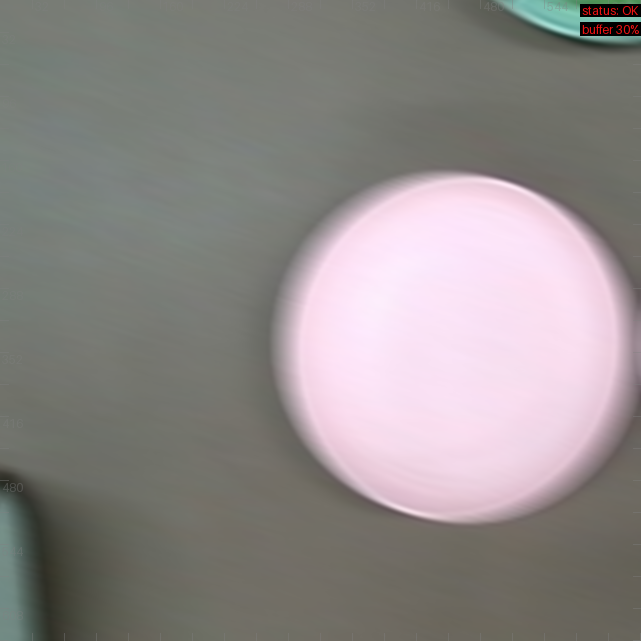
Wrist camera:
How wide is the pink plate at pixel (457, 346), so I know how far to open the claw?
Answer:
About 201 millimetres, judging by the image.
